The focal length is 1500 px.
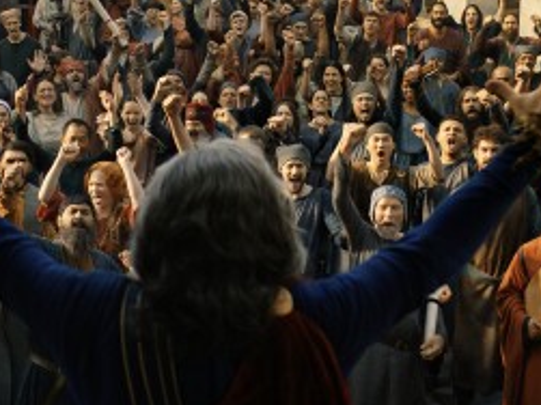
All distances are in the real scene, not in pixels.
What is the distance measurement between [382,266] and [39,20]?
14.4 meters

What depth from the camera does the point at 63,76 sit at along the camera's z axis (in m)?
12.0

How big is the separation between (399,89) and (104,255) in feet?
14.4

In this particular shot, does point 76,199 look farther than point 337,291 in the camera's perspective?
Yes

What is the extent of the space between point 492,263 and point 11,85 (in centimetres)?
550

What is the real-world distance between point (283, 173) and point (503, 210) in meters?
5.35

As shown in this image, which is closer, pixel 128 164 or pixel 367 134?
pixel 128 164

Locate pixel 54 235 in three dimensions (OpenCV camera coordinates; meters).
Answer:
(-1.19, 0.18, 8.30)

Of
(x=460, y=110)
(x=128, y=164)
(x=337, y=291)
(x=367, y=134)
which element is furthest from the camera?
(x=460, y=110)

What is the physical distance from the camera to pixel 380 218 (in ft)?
25.4

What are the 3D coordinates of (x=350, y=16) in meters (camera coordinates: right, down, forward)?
(0.92, -2.16, 17.38)

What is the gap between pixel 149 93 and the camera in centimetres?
1312

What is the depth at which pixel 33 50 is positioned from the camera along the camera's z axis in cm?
1454

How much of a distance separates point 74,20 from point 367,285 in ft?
45.2

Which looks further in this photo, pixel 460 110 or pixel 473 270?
pixel 460 110

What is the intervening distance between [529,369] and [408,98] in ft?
13.5

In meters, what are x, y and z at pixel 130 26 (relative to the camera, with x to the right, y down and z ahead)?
(-1.56, -1.96, 16.65)

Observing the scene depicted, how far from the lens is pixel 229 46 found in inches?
540

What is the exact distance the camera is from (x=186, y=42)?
14.9 meters

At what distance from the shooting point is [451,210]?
340 centimetres

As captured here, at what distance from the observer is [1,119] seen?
1016cm

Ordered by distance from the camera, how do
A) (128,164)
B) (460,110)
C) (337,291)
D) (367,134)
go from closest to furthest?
(337,291) → (128,164) → (367,134) → (460,110)

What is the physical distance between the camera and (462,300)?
27.6 feet
